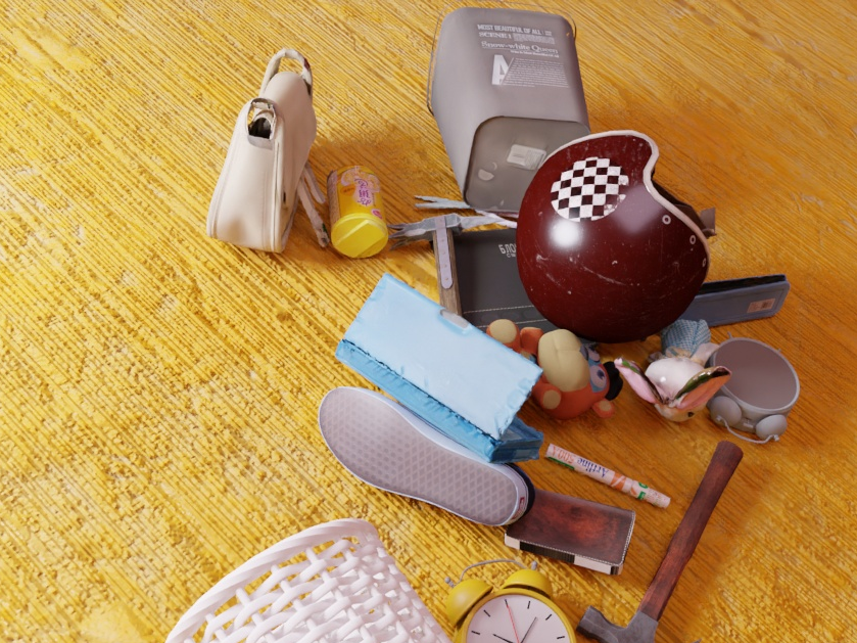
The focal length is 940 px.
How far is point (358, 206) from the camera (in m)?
1.110
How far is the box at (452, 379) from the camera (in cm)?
95.7
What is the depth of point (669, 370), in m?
1.069
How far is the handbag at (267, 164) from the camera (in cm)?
110.0
